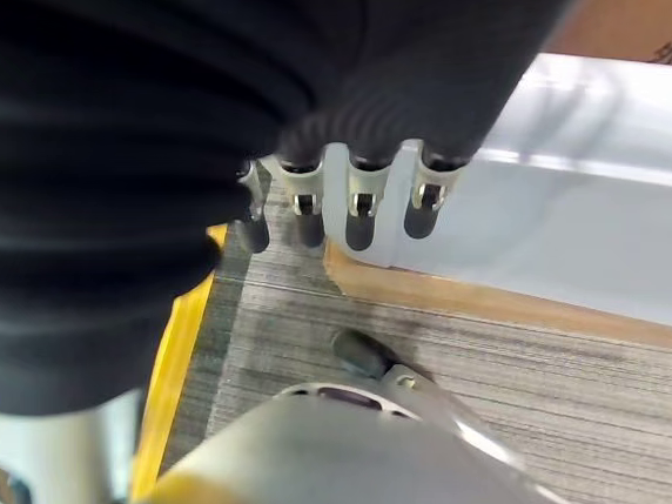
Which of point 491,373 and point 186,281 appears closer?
point 186,281

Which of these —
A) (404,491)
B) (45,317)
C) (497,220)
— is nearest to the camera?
(45,317)

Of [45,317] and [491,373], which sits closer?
[45,317]

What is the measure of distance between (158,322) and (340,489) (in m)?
0.067

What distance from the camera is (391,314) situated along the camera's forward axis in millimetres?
587

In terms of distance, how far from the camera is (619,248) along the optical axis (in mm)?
246

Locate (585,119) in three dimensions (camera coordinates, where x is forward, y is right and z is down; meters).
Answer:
(0.160, 0.101, -0.053)

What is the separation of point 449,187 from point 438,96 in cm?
7.8

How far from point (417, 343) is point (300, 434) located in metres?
0.495

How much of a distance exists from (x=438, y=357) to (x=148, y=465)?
1.382ft

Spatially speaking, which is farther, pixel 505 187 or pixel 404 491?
pixel 505 187

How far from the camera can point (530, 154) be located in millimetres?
187

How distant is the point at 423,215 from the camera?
0.187m

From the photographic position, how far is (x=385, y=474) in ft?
0.343

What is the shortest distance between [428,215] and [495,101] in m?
0.099

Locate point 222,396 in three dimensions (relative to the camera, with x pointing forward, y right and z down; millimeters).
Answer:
(579, -184, 234)

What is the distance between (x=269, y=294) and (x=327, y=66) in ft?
1.871

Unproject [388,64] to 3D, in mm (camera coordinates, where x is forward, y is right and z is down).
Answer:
(72, 10, -35)

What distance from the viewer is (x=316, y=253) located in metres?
0.626

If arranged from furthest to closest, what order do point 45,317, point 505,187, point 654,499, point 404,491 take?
1. point 654,499
2. point 505,187
3. point 404,491
4. point 45,317

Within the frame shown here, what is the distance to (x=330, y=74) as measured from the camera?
69mm

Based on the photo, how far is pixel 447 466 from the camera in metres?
0.118

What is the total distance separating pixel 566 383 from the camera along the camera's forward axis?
54.2cm
